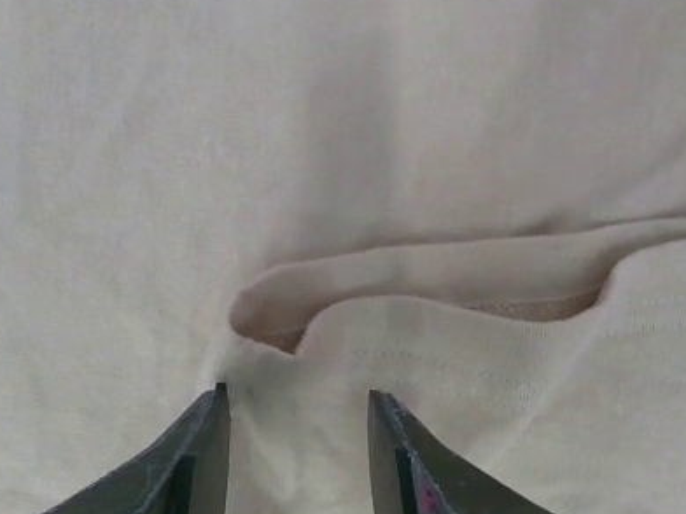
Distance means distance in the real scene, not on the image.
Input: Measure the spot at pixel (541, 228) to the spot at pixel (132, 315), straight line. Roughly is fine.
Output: ~4 in
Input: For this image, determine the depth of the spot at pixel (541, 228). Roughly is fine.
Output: ~7 in
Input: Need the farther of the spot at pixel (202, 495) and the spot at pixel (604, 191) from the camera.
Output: the spot at pixel (604, 191)
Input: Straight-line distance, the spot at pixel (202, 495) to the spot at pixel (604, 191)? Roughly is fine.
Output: ~5 in
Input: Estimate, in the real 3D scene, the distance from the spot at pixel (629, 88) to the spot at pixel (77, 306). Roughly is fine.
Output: ~6 in
